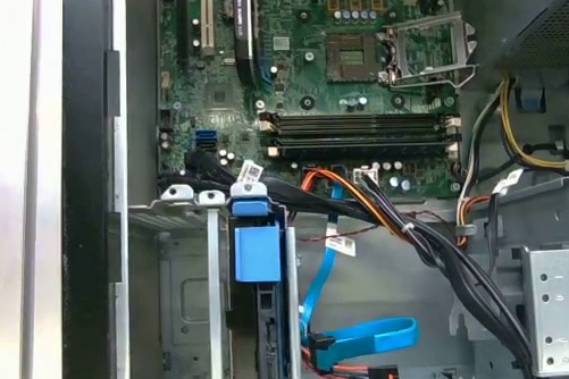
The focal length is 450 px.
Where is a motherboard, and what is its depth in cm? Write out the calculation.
Pixel: (287, 47)
Edge pixels: (159, 75), (419, 75)
Apparent span = 419 - 159 = 260 px
Actual span ≈ 21.0 cm
Distance from the camera = focal length · actual span / apparent span = 450 · 21.0 / 260 = 36.3 cm
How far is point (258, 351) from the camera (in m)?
0.221
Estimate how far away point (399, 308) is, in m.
0.379
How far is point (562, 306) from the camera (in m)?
0.218
